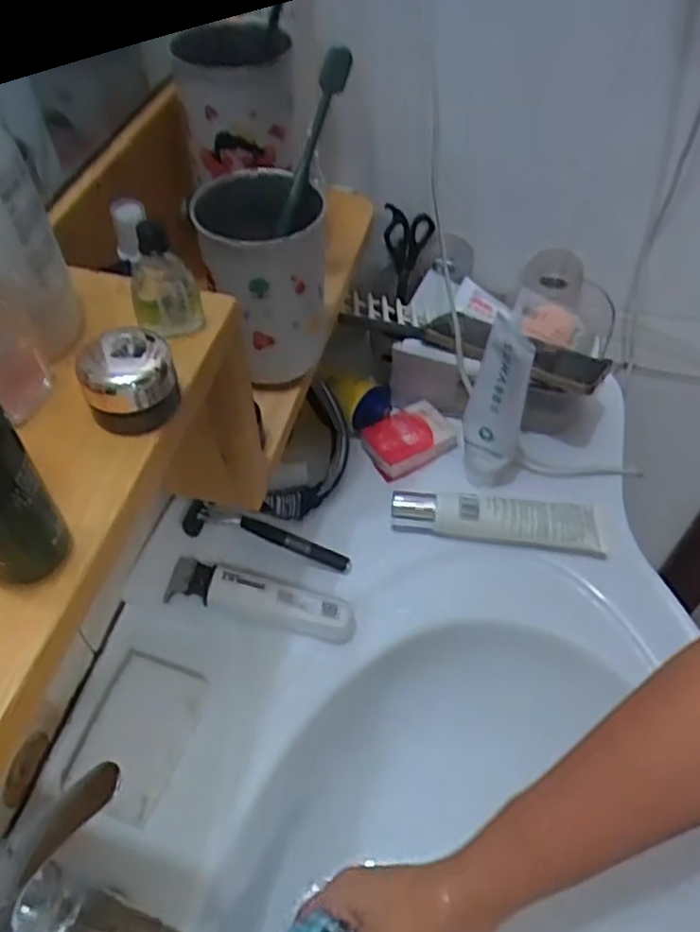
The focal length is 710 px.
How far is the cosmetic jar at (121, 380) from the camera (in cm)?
26.6
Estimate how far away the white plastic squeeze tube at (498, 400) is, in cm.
59.7
